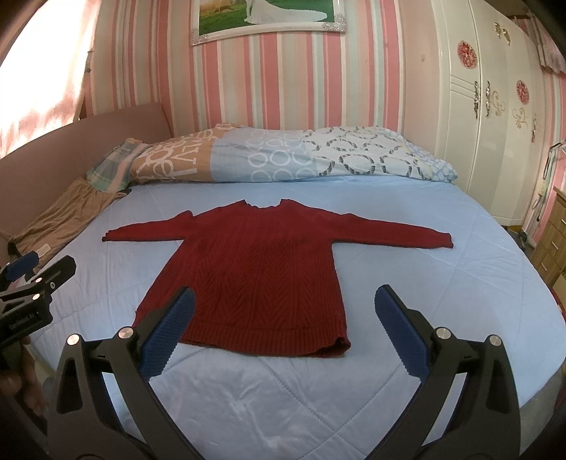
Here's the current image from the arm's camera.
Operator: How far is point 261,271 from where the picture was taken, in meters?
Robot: 0.483 m
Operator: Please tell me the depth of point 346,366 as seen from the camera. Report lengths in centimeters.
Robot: 28.8 cm
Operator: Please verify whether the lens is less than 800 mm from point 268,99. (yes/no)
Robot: no
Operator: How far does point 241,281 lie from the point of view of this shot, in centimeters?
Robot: 45.5 cm
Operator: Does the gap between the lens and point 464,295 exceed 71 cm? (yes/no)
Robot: no
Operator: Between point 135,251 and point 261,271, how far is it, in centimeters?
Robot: 41.4 cm
